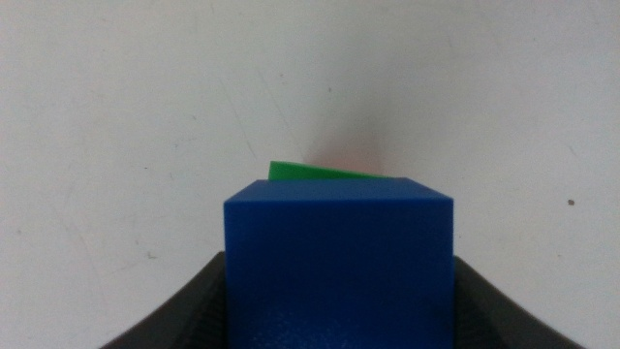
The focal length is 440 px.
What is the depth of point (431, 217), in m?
0.104
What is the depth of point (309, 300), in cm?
10.4
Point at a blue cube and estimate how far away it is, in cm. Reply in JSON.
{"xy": [341, 262], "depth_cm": 10.4}
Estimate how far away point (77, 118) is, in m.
0.259
